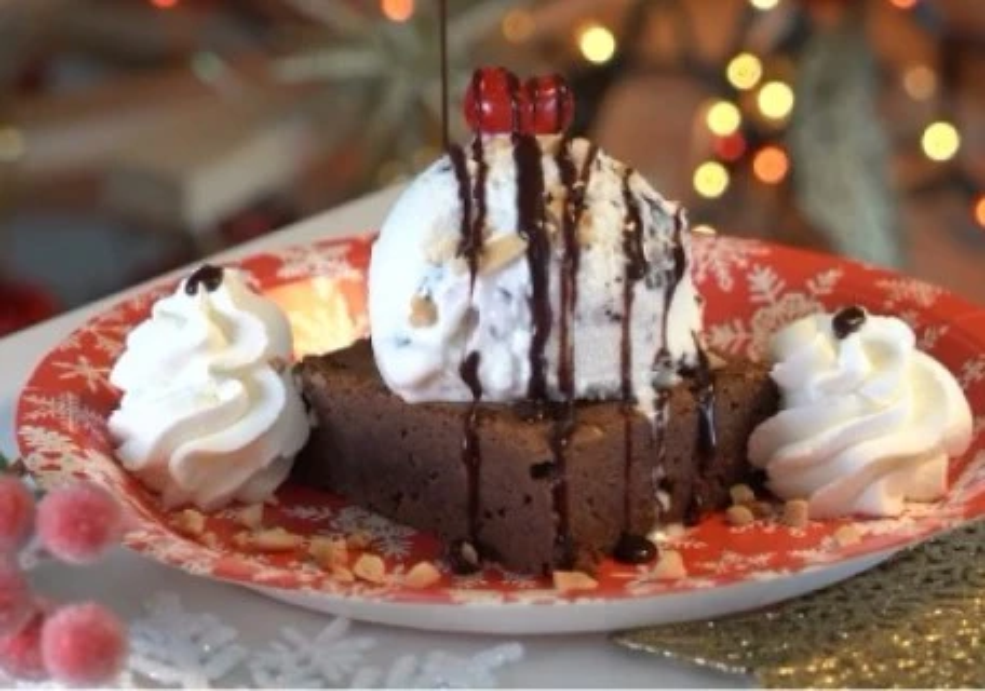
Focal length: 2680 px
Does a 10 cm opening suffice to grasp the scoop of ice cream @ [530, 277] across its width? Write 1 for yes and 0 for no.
1

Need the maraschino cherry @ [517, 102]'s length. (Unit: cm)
2.2 cm

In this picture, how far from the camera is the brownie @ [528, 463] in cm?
53.2 cm

